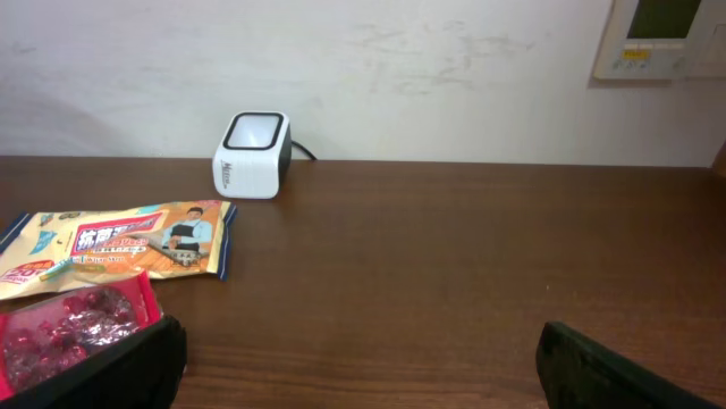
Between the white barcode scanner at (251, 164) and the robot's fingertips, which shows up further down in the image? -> the robot's fingertips
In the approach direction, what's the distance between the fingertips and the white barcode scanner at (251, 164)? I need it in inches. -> 15.4 inches
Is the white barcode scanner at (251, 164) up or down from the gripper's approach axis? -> down
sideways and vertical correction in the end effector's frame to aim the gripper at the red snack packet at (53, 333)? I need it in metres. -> 0.212 metres to the left; 0.115 metres down
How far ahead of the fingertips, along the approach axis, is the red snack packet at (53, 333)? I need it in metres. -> 0.118 metres
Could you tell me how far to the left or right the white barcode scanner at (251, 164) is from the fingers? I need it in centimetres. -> 14.6 centimetres to the left
